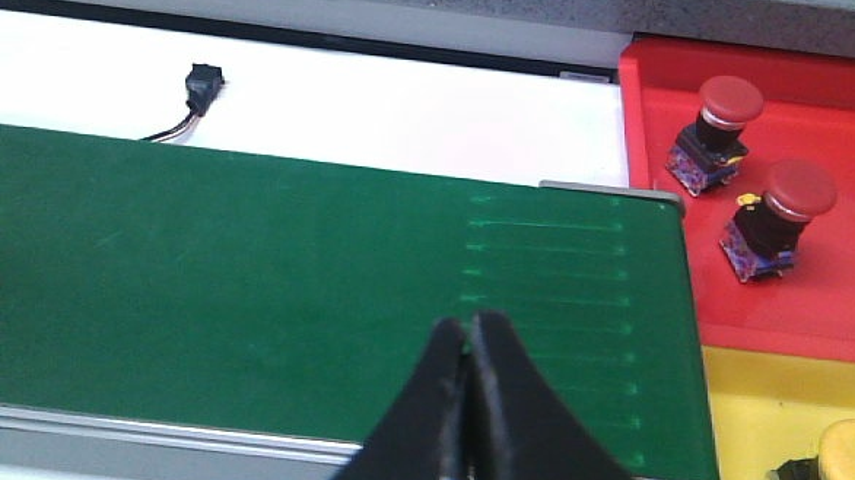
[request] Is the small black connector at column 206, row 79 positioned to the left or right of the gripper in this frame?
[reply] Left.
[request] find the forward offset of the red button at column 734, row 101 from the fingertips along the gripper's axis
Measure in inches. No need to be exact.
[reply] Roughly 13 inches.
[request] Should the end effector go left or right so it's aligned with the red tray at column 854, row 302?
[reply] Right.
